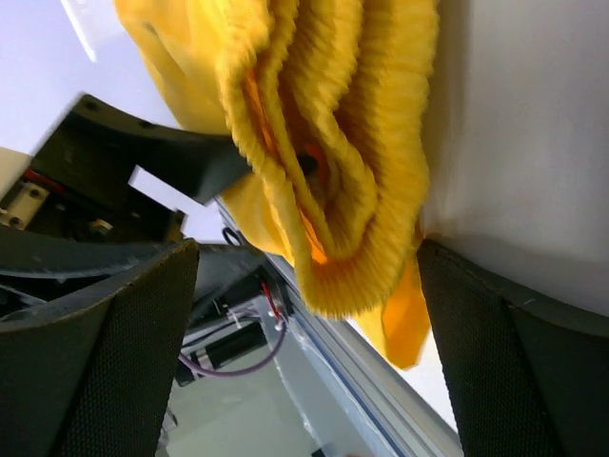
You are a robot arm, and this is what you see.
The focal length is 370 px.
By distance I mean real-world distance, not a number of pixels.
Operator: If I drew a straight line from point column 533, row 41 to point column 168, row 223, how long would it be? Roughly is fine.
Robot: Approximately 22 cm
Operator: From where this photo was taken, how far away is point column 97, row 129? Roughly is fine.
Robot: Approximately 22 cm
Operator: Of point column 41, row 131 and point column 512, row 155, which sits deeper in the scene?
Robot: Point column 41, row 131
Operator: Which is farther from the spot the photo was taken from, point column 168, row 223 or point column 533, row 41?
Robot: Point column 168, row 223
Operator: I'd like the distance from the camera to point column 61, row 31. Roughly is fine.
Robot: Approximately 60 cm
